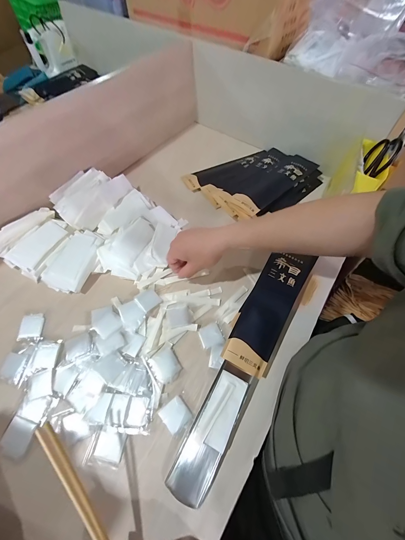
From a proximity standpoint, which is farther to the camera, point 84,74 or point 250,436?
point 84,74

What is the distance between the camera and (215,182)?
63.4cm

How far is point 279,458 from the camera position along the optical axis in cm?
33.5

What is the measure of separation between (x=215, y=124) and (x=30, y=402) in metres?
0.79

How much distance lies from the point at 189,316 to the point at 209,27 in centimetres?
70.1

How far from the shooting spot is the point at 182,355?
0.41 meters

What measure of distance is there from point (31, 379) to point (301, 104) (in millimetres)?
765

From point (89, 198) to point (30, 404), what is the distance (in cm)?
38.7

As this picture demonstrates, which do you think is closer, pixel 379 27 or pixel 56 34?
pixel 379 27

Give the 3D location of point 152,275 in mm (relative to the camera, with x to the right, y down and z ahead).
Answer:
(-103, 12, 490)

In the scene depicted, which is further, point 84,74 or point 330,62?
point 84,74

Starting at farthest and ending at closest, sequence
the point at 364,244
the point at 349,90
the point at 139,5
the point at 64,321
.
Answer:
the point at 139,5 → the point at 349,90 → the point at 64,321 → the point at 364,244

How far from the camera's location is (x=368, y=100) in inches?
19.43

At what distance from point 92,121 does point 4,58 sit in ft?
4.68

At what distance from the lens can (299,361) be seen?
39.2cm

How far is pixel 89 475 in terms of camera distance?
0.33m

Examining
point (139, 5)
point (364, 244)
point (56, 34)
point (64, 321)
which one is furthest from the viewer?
point (56, 34)

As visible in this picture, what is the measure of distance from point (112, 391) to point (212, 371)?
16.1 centimetres

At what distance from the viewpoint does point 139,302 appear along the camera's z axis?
456 millimetres

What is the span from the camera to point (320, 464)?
0.27 meters

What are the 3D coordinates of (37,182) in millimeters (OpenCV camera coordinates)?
(-349, -185, 507)

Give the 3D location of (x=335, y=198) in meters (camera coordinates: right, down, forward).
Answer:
(0.185, -0.099, 0.333)

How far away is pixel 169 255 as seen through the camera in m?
0.41
